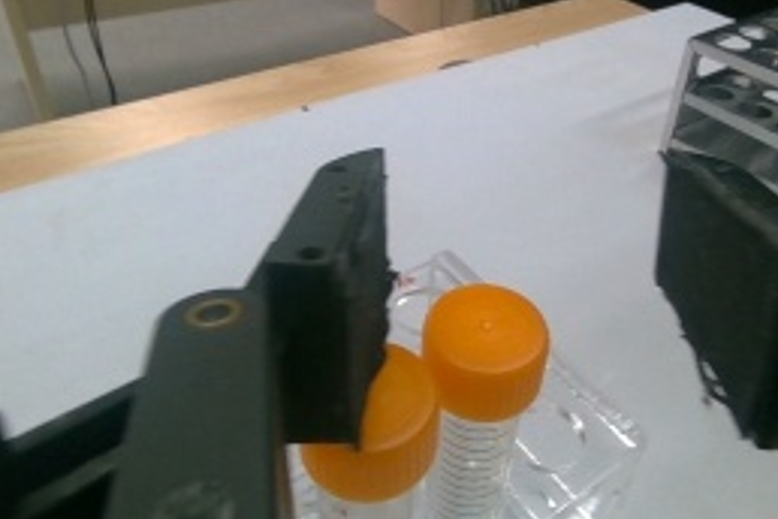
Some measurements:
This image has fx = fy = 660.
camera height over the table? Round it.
19 cm.
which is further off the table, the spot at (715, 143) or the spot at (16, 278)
The spot at (715, 143).
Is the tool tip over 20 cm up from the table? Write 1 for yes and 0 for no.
0.
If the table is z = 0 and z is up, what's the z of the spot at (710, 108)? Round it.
4 cm.
